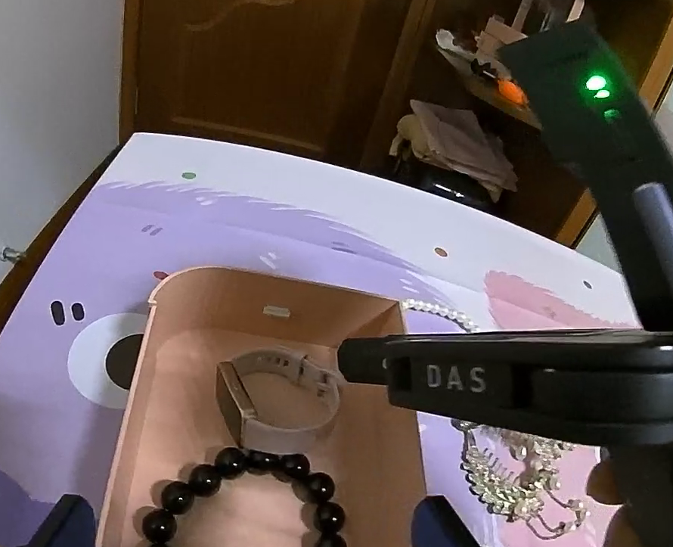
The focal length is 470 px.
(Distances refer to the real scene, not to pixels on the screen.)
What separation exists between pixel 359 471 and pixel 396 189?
1.067 feet

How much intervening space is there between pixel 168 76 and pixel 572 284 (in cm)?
141.7

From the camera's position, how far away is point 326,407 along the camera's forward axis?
9.10 inches

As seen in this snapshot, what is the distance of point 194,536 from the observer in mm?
172

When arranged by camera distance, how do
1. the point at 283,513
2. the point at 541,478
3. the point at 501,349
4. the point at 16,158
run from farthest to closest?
the point at 16,158, the point at 541,478, the point at 283,513, the point at 501,349

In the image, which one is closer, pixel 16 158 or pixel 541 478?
pixel 541 478

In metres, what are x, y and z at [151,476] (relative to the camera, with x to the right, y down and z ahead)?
(-0.084, 0.092, 0.187)

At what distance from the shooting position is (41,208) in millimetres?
1086

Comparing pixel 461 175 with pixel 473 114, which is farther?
pixel 473 114

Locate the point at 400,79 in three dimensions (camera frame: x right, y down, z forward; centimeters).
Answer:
(22.4, -63.2, 141.0)

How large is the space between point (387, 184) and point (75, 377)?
360 mm

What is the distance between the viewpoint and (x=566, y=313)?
0.424 meters

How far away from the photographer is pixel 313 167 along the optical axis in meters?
0.463

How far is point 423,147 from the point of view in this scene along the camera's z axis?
3.993 feet

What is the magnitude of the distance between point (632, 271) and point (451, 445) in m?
0.200

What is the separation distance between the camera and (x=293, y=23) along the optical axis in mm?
1322

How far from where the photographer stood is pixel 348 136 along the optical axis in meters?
1.579
